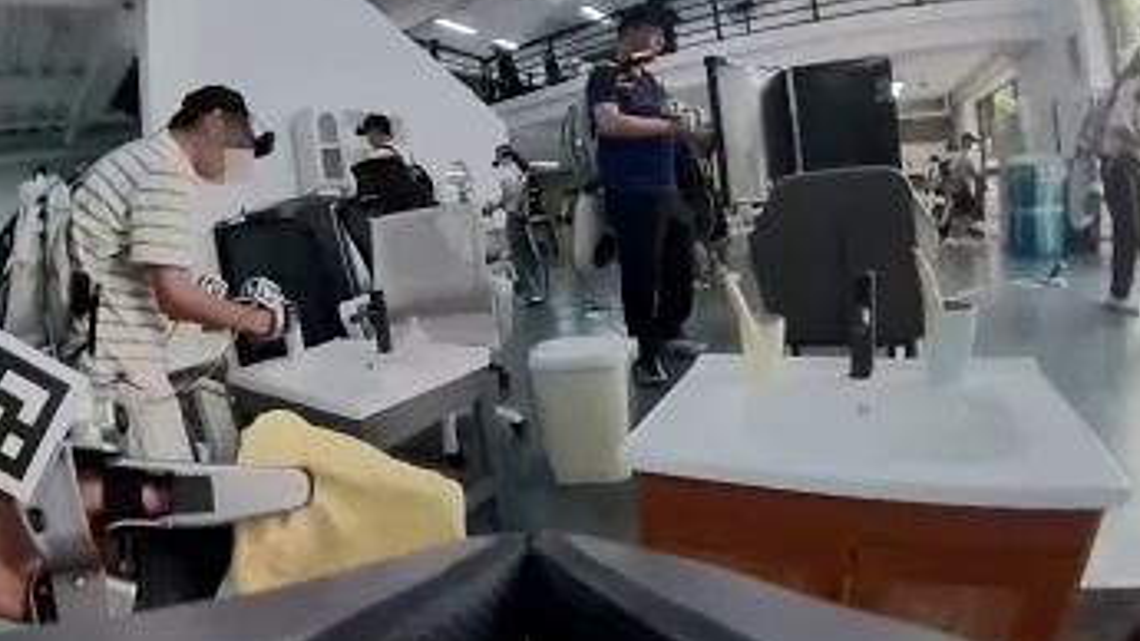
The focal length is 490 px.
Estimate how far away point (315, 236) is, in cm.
231.1
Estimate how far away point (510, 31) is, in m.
6.725
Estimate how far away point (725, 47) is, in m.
5.441
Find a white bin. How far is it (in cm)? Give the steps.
Location: (579, 375)
Edge pixels: (540, 409), (629, 409)
Apparent size = 629 - 540 = 89 px
Actual size ~ 25.5 cm
Distance = focal length * actual size / apparent size = 490 * 25.5 / 89 = 140.4 cm
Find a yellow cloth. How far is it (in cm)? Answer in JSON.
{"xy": [375, 503], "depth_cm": 27.4}
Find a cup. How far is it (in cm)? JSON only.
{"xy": [950, 345], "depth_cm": 63.5}
